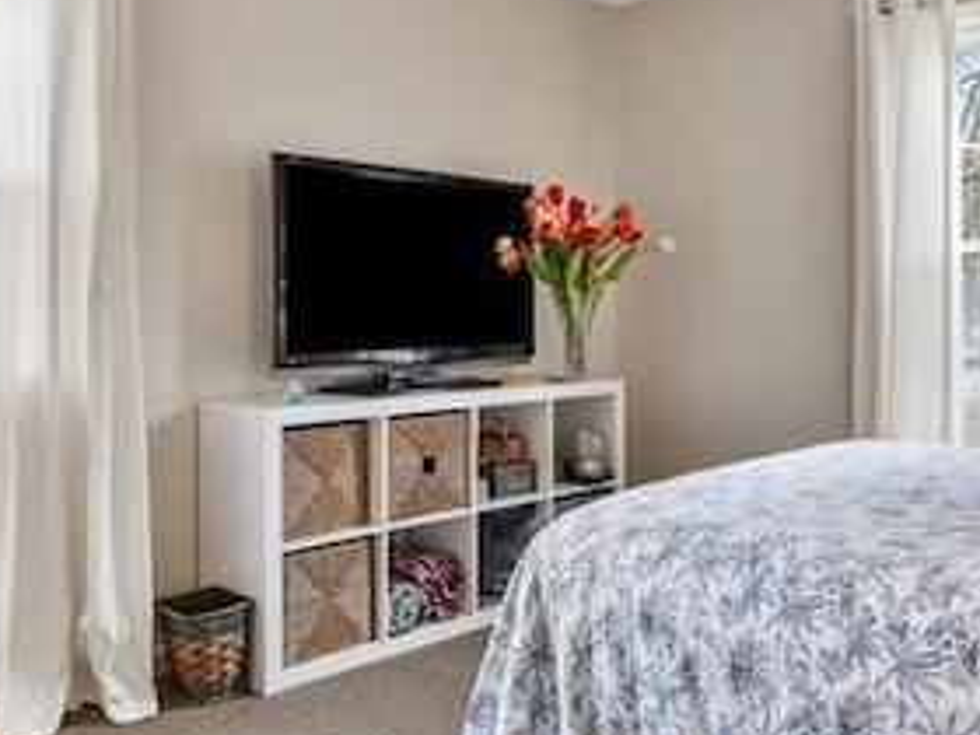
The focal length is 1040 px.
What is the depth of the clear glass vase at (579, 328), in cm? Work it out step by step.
Edges: (579, 289), (583, 379)
True size ≈ 34.8 cm
Size in the image = √((583 − 579)² + (379 − 289)²) = 90 px
Depth = focal length × true size ÷ size in the image = 1040 × 34.8 ÷ 90 = 402.1 cm
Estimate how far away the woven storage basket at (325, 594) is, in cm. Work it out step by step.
Edges: (329, 545), (329, 656)
True size ≈ 33.7 cm
Size in the image = 656 − 545 = 111 px
Depth = focal length × true size ÷ size in the image = 1040 × 33.7 ÷ 111 = 315.7 cm
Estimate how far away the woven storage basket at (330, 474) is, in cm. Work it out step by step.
Edges: (323, 424), (323, 534)
True size ≈ 33.4 cm
Size in the image = 534 − 424 = 110 px
Depth = focal length × true size ÷ size in the image = 1040 × 33.4 ÷ 110 = 315.8 cm
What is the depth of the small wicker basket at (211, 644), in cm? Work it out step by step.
Edges: (205, 585), (204, 702)
True size ≈ 33.1 cm
Size in the image = √((205 − 204)² + (702 − 585)²) = 117 px
Depth = focal length × true size ÷ size in the image = 1040 × 33.1 ÷ 117 = 294.2 cm
